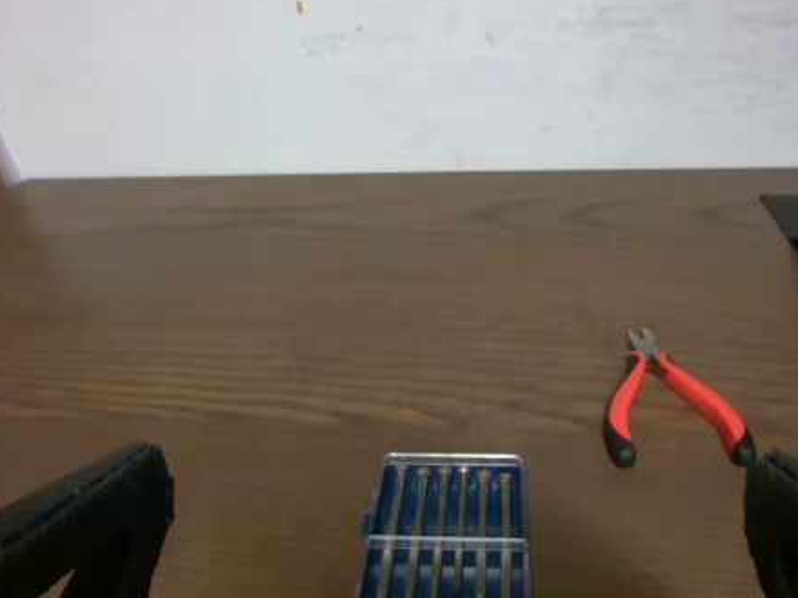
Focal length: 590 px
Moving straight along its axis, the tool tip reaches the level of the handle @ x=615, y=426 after 6.5 inches.
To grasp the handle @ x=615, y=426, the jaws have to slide right.
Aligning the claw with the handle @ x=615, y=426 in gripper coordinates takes 3.1 inches right and 5.2 inches down.
